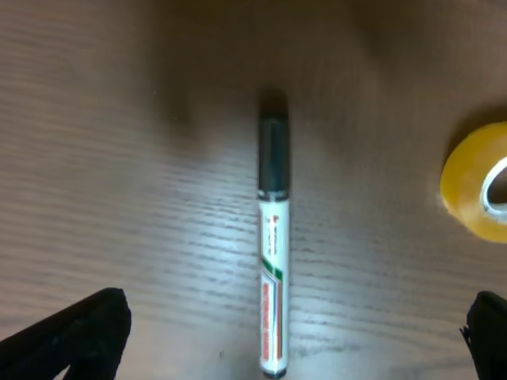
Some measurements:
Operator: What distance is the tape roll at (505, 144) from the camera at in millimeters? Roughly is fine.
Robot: 155
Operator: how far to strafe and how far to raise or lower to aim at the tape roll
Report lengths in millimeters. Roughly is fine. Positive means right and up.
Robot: [93, 20]
